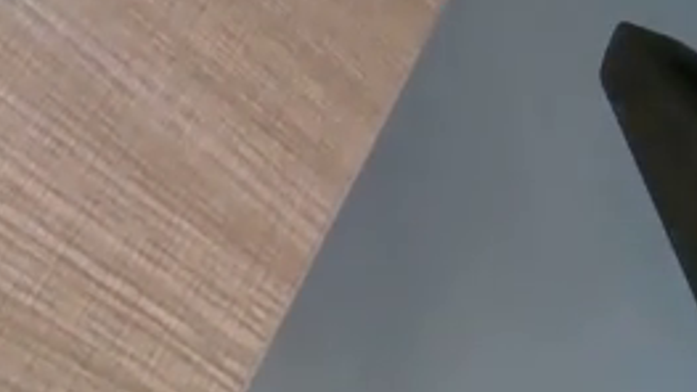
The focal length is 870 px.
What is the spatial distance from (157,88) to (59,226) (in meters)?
0.045

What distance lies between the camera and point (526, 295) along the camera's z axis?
4.666 feet

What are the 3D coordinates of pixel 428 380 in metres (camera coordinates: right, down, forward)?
(0.106, 0.260, 1.316)

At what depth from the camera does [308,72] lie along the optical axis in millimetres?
257

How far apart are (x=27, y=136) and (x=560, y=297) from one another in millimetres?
1333

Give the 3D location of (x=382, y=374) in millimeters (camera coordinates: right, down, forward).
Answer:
(41, 246, 1267)

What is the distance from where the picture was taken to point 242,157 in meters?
0.247

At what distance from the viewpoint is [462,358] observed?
1.352 metres

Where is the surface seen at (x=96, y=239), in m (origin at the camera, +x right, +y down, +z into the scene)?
(-0.067, 0.012, 0.225)

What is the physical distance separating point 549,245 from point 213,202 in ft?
4.121

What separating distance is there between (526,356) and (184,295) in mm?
1247

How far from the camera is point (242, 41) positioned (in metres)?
0.243

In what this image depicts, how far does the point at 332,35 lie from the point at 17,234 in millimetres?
110

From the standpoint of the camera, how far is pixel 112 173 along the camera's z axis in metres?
0.225

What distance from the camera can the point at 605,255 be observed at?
1530 millimetres

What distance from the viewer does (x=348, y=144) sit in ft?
0.882

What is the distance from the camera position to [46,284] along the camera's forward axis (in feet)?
0.717
